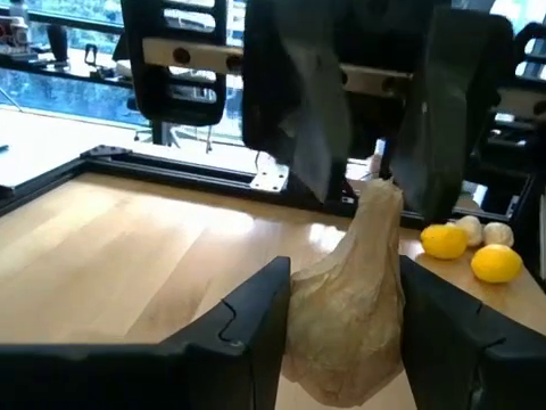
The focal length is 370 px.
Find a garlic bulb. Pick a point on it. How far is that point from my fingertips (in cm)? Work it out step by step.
Where the fingertips would meet: pixel (343, 273), depth ≈ 11.0 cm
Garlic bulb: pixel (496, 231), depth ≈ 54.4 cm
Forward = object depth - fingertip depth = 54.4 - 11.0 = 43.4 cm
Right of the fingertips ≈ 26.8 cm
Down from the fingertips ≈ 1.5 cm
Total distance = sqrt(forward^2 + right^2 + down^2) = sqrt(43.4^2 + 26.8^2 + 1.5^2) = 51.0 cm
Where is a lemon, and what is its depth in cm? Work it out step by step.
Position in the image: (496, 262)
Edge pixels: (471, 263), (521, 263)
Size in pixels = 521 - 471 = 50 px
Physical size ≈ 6.2 cm
Distance from the camera = focal length * physical size / size in pixels = 370 * 6.2 / 50 = 45.9 cm
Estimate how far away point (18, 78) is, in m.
3.094
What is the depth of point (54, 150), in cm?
276.0
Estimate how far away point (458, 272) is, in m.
0.497
